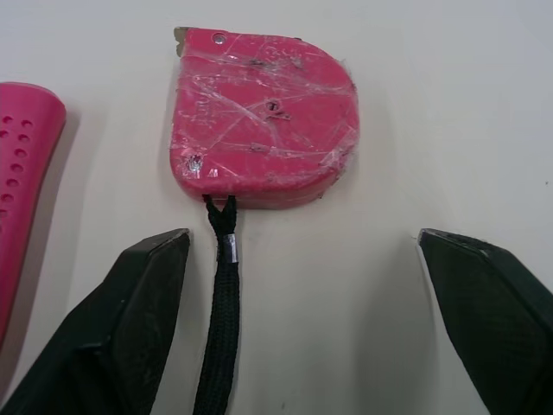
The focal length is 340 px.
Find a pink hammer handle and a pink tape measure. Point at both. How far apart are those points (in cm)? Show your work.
Pink hammer handle: pixel (27, 173), depth ≈ 9.5 cm
Pink tape measure: pixel (263, 117), depth ≈ 10.4 cm
Difference across the image ≈ 7.0 cm
Depth difference = 10.4 − 9.5 = 0.9 cm
Total distance = √(difference across the image² + depth difference²) = √(7.0² + 0.9²) = 7.1 cm
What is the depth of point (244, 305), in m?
0.095
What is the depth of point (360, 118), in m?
0.124
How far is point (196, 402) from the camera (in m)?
0.085
